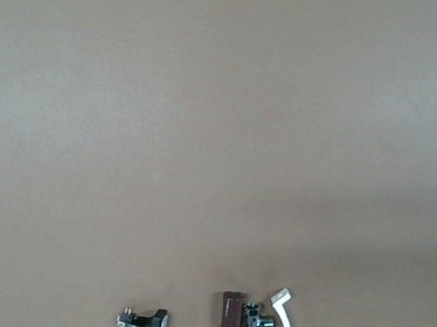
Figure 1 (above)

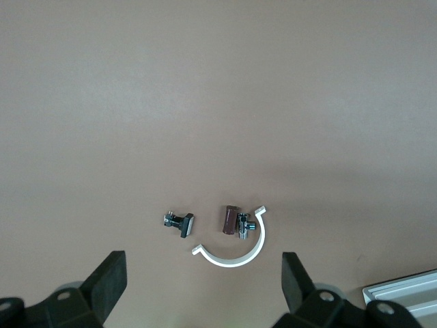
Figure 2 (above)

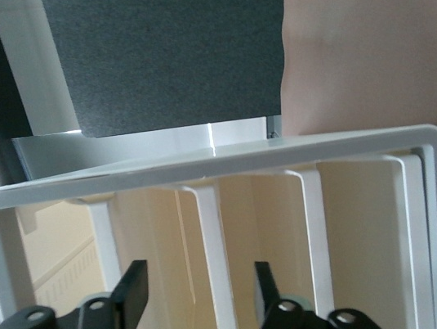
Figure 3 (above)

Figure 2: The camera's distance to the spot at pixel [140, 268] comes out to 63.6 centimeters.
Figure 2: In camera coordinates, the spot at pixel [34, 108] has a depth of 58.1 centimeters.
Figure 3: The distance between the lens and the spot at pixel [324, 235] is 20.3 centimeters.
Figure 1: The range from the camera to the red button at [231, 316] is 58.7 centimeters.
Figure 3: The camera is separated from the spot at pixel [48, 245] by 23.7 centimeters.
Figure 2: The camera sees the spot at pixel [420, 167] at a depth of 60.8 centimeters.
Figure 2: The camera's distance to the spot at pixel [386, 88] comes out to 58.1 centimeters.
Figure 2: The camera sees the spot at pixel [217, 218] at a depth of 62.0 centimeters.
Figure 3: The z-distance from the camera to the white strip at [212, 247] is 20.1 centimeters.
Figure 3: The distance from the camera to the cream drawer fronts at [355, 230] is 25.7 centimeters.
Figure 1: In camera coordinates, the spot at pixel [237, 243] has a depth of 60.6 centimeters.
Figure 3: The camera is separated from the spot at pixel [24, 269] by 20.6 centimeters.
